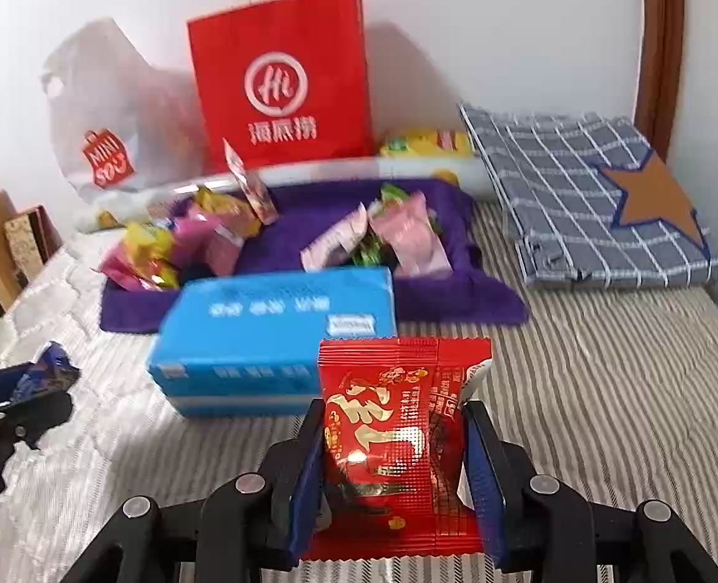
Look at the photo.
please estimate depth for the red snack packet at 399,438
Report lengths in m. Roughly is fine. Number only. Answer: 0.09
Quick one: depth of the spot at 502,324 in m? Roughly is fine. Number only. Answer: 0.29
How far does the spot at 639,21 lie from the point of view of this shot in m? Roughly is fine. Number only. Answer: 0.39
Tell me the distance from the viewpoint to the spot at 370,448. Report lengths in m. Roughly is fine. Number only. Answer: 0.09
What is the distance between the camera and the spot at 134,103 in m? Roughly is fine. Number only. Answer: 0.43
